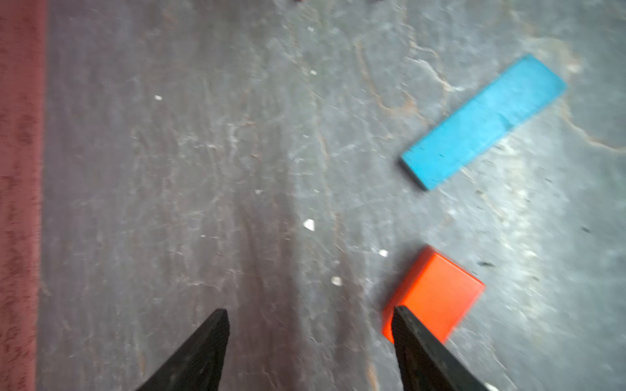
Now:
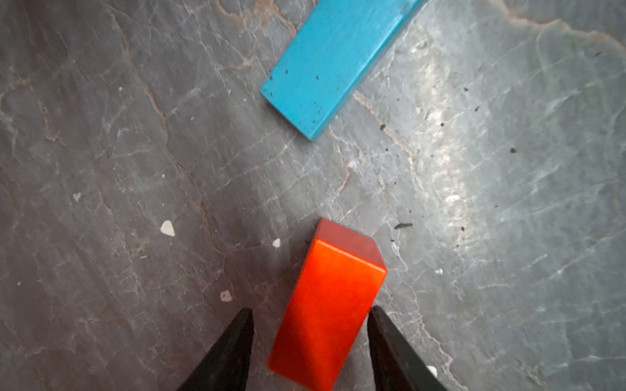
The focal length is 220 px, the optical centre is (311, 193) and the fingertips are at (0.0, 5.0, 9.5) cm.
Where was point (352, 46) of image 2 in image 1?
[468, 142]
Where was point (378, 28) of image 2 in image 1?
[488, 135]
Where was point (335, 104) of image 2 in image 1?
[449, 172]
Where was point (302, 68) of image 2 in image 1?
[432, 149]
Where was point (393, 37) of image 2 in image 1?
[497, 141]
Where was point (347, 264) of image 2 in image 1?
[456, 274]
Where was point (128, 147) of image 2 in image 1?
[299, 169]
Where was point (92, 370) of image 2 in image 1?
[227, 307]
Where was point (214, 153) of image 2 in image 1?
[354, 184]
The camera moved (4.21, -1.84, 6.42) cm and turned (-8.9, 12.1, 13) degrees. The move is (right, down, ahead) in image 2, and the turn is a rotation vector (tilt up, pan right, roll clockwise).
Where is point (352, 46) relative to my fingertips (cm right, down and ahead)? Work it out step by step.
Same point in image 1: (468, 142)
Lens distortion: small
Without the rotation = (468, 142) rotated by (8.9, -12.1, -13) degrees = (396, 85)
Disparity in x = 396 - 352 = 44 px
Pixels from centre = 396 - 311 = 85 px
Depth = (focal length * move right - pixels from centre * move ahead) / disparity = (220 * 4.21 - 85 * 6.42) / 44 = (926.2 - 545.7) / 44 = 380.5 / 44 = 8.6 cm
Right of the camera ~ 1.6 cm
Down from the camera ~ -5.4 cm
From the fingertips = (right, down, depth) - fingertips = (1.6, -5.4, 8.6) - (0.0, 5.0, 9.5) = (1.6, -10.4, -0.9) cm
Would the fingertips close on that exact spot? no
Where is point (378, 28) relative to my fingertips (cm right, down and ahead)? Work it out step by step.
Same point in image 1: (488, 135)
Lens distortion: small
Without the rotation = (488, 135) rotated by (8.9, -12.1, -13) degrees = (411, 75)
Disparity in y = 75 - 28 = 47 px
Pixels from centre = 75 - 193 = -118 px
Depth = (focal length * move down - pixels from centre * move ahead) / disparity = (220 * (-1.84) - (-118) * 6.42) / 47 = (-404.8 - (-757.56)) / 47 = 352.76 / 47 = 7.5 cm
Right of the camera ~ 2.3 cm
Down from the camera ~ -5.3 cm
From the fingertips = (right, down, depth) - fingertips = (2.3, -5.3, 7.5) - (0.0, 5.0, 9.5) = (2.3, -10.3, -2.0) cm
Would the fingertips close on that exact spot? no
